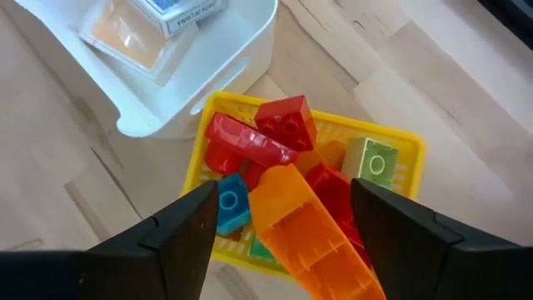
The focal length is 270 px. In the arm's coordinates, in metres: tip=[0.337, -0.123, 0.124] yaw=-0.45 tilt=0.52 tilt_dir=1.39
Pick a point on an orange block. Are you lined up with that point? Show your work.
Orange block: at (298, 232)
Spot straight below the gripper: (292, 193)
Error right in the picture: about 0.002 m
Error up in the picture: about -0.017 m
Picture right, in the arm's axes = (cos(yaw), sin(yaw)) = (cos(-0.45), sin(-0.45)) = (0.900, -0.435)
Picture up, in the arm's axes = (-sin(yaw), cos(yaw)) = (0.435, 0.900)
Move = error right * picture right + error up * picture up = 0.002 * (0.900, -0.435) + (-0.017) * (0.435, 0.900) = (-0.006, -0.016) m
Target = tip + move = (0.337, -0.123) + (-0.006, -0.016) = (0.331, -0.139) m
Distance to move = sqrt((-0.006)^2 + (-0.016)^2) = 0.017 m
Lined up (within 0.02 m)? 0.017 < 0.02, so yes
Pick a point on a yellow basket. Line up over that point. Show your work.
Yellow basket: at (339, 128)
Spot straight below the gripper: (292, 193)
Error right in the picture: about 0.029 m
Error up in the picture: about 0.043 m
Picture right, in the arm's axes = (cos(yaw), sin(yaw)) = (cos(-0.45), sin(-0.45)) = (0.900, -0.435)
Picture up, in the arm's axes = (-sin(yaw), cos(yaw)) = (0.435, 0.900)
Move = error right * picture right + error up * picture up = 0.029 * (0.900, -0.435) + 0.043 * (0.435, 0.900) = (0.045, 0.026) m
Target = tip + move = (0.337, -0.123) + (0.045, 0.026) = (0.382, -0.097) m
Distance to move = sqrt(0.045^2 + 0.026^2) = 0.052 m
Lined up before the move (within 0.02 m)? 0.052 >= 0.02, so no
